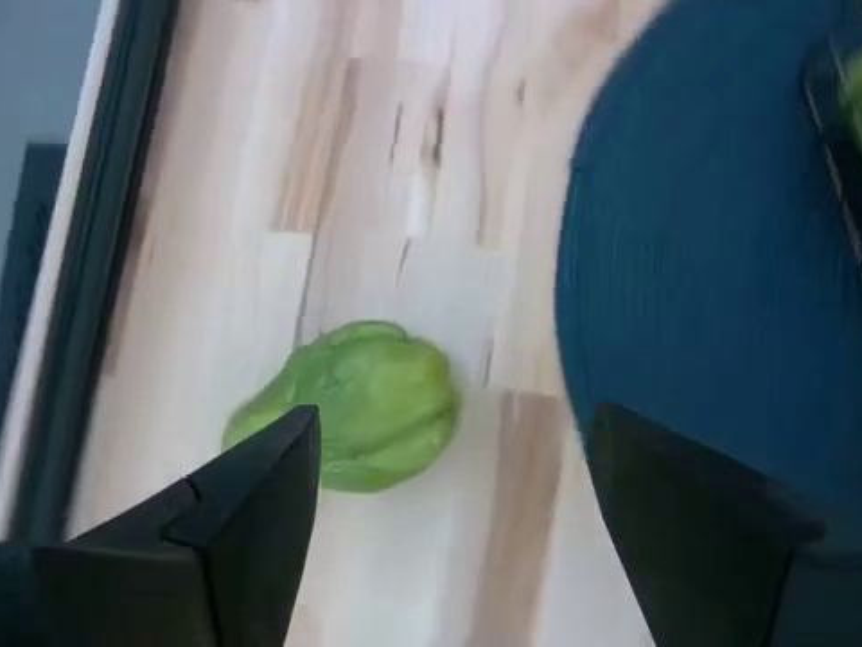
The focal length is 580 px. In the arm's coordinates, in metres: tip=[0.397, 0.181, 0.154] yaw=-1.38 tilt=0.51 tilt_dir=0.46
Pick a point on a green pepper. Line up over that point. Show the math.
Green pepper: at (351, 403)
Spot straight below the gripper: (475, 420)
Offset right in the image ≈ -0.044 m
Offset up in the image ≈ 0.008 m
Image right, in the arm's axes = (cos(yaw), sin(yaw)) = (cos(-1.38), sin(-1.38)) = (0.190, -0.982)
Image up, in the arm's axes = (-sin(yaw), cos(yaw)) = (0.982, 0.190)
Move = offset right × image right + offset up × image up = -0.044 × (0.190, -0.982) + 0.008 × (0.982, 0.190) = (-0.001, 0.045) m
Target = tip + move = (0.397, 0.181) + (-0.001, 0.045) = (0.396, 0.226) m
Distance to move = √((-0.001)² + 0.045²) = 0.045 m
Lined up already (within 0.02 m)? 0.045 ≥ 0.02, so no
